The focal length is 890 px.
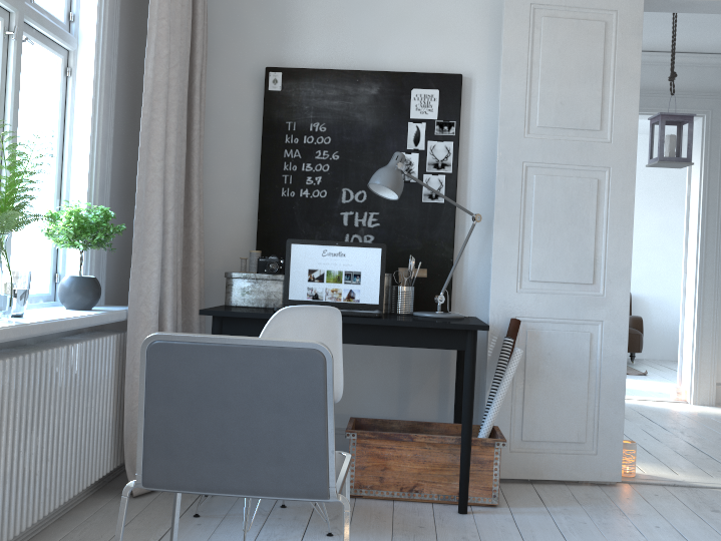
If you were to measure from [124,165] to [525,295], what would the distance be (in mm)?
1908

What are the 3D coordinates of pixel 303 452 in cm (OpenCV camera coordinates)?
(-13, 40, 197)

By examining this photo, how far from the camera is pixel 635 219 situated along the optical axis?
11169mm

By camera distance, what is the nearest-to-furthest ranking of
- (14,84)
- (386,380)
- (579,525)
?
(14,84) < (579,525) < (386,380)

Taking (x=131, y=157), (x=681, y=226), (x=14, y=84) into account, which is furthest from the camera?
(x=681, y=226)

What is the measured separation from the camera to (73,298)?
10.5 feet

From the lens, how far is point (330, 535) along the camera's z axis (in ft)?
10.4

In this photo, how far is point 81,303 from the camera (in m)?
3.22

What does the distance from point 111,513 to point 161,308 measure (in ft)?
2.72

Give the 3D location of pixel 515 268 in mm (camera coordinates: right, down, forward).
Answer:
(717, -7, 4118)

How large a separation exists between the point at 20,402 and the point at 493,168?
250 centimetres

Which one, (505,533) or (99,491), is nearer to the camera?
(505,533)

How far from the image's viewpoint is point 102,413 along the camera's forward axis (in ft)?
11.1

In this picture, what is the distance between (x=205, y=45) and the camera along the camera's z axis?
4.21 m

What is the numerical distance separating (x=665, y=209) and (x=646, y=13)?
17.8 ft

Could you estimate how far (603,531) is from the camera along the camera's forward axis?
11.2 feet

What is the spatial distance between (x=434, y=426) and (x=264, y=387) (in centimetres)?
217

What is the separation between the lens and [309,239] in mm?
3938

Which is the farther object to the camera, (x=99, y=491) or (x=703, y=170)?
(x=703, y=170)

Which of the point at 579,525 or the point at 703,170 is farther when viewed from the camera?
the point at 703,170

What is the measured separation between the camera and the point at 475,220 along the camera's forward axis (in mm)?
4100

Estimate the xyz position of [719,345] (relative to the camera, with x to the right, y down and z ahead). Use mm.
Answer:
(2889, 601, 7213)

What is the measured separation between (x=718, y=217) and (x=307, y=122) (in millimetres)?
4264
